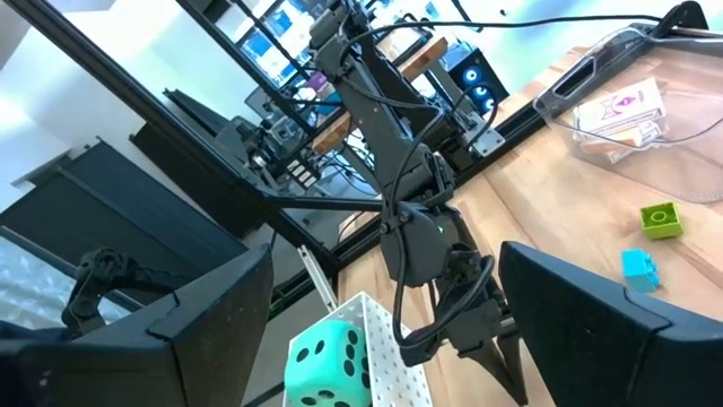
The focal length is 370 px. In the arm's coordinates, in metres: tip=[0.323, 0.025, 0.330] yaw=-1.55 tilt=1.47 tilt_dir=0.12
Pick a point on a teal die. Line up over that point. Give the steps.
Teal die: at (328, 363)
Where the gripper would land: below the image
Gap right in the image: about -0.210 m
Gap up in the image: about 0.165 m
Image right, in the arm's axes = (cos(yaw), sin(yaw)) = (cos(-1.55), sin(-1.55)) = (0.021, -1.000)
Image up, in the arm's axes = (-sin(yaw), cos(yaw)) = (1.000, 0.021)
Move = gap right * image right + gap up * image up = -0.210 * (0.021, -1.000) + 0.165 * (1.000, 0.021) = (0.161, 0.213) m
Target = tip + move = (0.323, 0.025) + (0.161, 0.213) = (0.484, 0.238) m
Length of the move = sqrt(0.161^2 + 0.213^2) = 0.267 m
Lined up already (within 0.02 m)? 0.267 >= 0.02, so no
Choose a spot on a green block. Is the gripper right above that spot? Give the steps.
Green block: at (661, 219)
Where the gripper would land: below the image
Gap right in the image: about 0.135 m
Gap up in the image: about 0.245 m
Image right, in the arm's axes = (cos(yaw), sin(yaw)) = (cos(-1.55), sin(-1.55)) = (0.021, -1.000)
Image up, in the arm's axes = (-sin(yaw), cos(yaw)) = (1.000, 0.021)
Move = gap right * image right + gap up * image up = 0.135 * (0.021, -1.000) + 0.245 * (1.000, 0.021) = (0.248, -0.130) m
Target = tip + move = (0.323, 0.025) + (0.248, -0.130) = (0.571, -0.105) m
Length of the move = sqrt(0.248^2 + (-0.130)^2) = 0.280 m
Lined up (within 0.02 m)? 0.280 >= 0.02, so no
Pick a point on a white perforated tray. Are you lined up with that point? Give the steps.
White perforated tray: at (392, 389)
Where the gripper would land: below the image
Gap right in the image: about -0.189 m
Gap up in the image: about 0.164 m
Image right, in the arm's axes = (cos(yaw), sin(yaw)) = (cos(-1.55), sin(-1.55)) = (0.021, -1.000)
Image up, in the arm's axes = (-sin(yaw), cos(yaw)) = (1.000, 0.021)
Move = gap right * image right + gap up * image up = -0.189 * (0.021, -1.000) + 0.164 * (1.000, 0.021) = (0.160, 0.192) m
Target = tip + move = (0.323, 0.025) + (0.160, 0.192) = (0.483, 0.217) m
Length of the move = sqrt(0.160^2 + 0.192^2) = 0.250 m
Lined up (within 0.02 m)? 0.250 >= 0.02, so no
